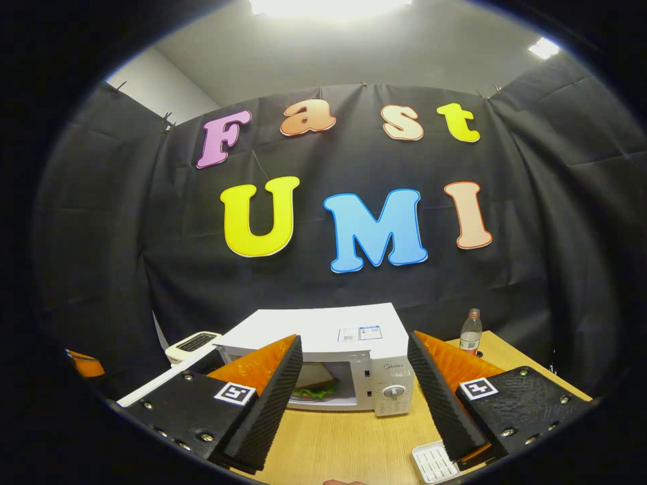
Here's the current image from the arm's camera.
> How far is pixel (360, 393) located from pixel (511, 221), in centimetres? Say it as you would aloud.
Eighty-six centimetres.
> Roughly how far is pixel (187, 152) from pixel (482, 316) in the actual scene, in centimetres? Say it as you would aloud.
One hundred forty-five centimetres.
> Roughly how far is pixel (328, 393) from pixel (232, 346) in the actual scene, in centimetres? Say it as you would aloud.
Twenty-six centimetres.
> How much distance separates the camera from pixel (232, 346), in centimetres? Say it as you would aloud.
Thirty-six centimetres.
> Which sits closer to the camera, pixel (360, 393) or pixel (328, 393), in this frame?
Pixel (360, 393).
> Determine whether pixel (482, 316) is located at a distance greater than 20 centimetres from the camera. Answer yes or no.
Yes.
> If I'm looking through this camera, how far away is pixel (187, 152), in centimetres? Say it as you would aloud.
Seventy-four centimetres.
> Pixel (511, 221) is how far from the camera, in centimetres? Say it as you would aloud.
Sixty-one centimetres.
